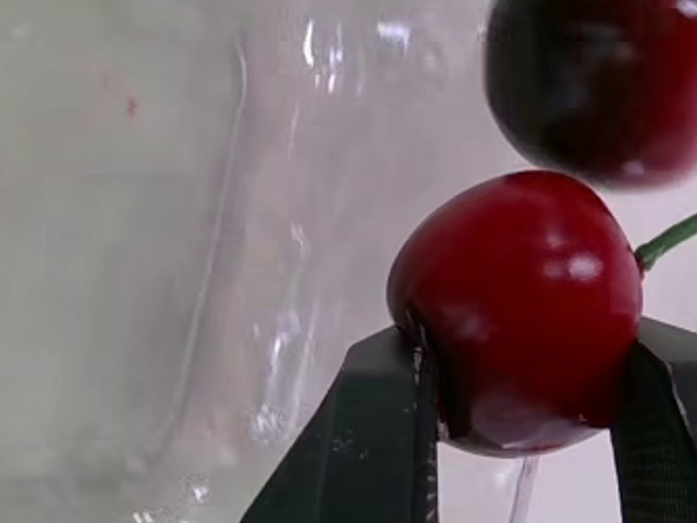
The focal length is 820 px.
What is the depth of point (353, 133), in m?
0.187
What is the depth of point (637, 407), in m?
0.087
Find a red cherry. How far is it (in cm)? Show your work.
Position in the image: (519, 279)
Endpoints: (467, 191), (586, 435)
Size in the image = √((586 - 467)² + (435 - 191)²) = 271 px
Physical size ≈ 3.1 cm
Distance = focal length × physical size / size in the image = 820 × 3.1 / 271 = 9.4 cm
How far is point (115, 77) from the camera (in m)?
0.149
